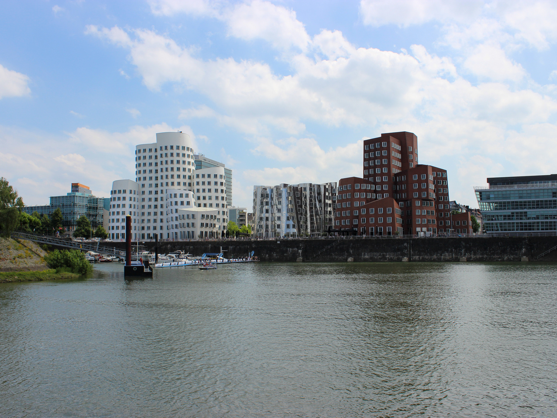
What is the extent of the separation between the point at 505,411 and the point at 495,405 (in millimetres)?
677

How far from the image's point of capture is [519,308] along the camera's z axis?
41226mm

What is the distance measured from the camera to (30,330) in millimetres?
32469

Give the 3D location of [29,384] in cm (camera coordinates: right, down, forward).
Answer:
(-1296, 917, 2135)

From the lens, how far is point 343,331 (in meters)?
32.1

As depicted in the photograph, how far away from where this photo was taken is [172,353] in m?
26.6

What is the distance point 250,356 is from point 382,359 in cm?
822

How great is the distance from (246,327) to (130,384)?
13368mm

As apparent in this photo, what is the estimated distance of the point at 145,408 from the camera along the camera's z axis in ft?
60.8

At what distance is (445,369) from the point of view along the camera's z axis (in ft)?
77.1

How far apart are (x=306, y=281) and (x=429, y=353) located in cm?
4263

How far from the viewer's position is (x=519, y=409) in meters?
18.2

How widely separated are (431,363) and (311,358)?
723cm

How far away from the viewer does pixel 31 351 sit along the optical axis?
88.6 feet

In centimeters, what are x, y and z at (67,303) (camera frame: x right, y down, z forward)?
(-2330, 1046, 4519)

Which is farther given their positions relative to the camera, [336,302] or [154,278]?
[154,278]

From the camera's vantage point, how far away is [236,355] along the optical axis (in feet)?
85.9

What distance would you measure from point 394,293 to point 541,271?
45.7 metres

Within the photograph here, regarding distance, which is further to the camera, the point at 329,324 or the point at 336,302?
the point at 336,302

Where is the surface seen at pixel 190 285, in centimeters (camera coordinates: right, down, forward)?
(-1383, 1212, 6439)

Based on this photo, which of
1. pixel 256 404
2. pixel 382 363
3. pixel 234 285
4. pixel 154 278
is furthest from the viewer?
pixel 154 278

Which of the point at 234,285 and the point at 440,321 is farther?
the point at 234,285

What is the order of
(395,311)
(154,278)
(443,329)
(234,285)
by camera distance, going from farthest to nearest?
(154,278), (234,285), (395,311), (443,329)
